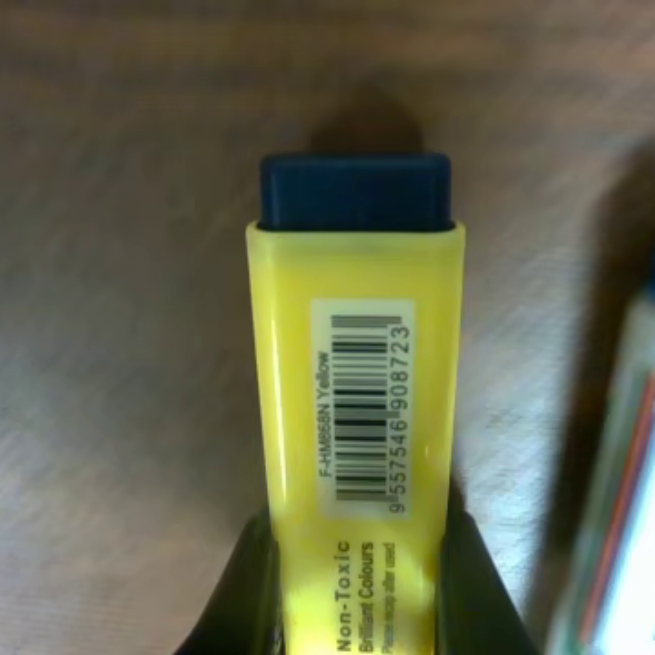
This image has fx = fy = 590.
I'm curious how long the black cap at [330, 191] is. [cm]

~1.9 cm

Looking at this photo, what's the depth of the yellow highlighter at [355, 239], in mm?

~60 mm

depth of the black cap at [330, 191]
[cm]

~6.0 cm

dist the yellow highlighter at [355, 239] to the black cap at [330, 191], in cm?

~0.5 cm

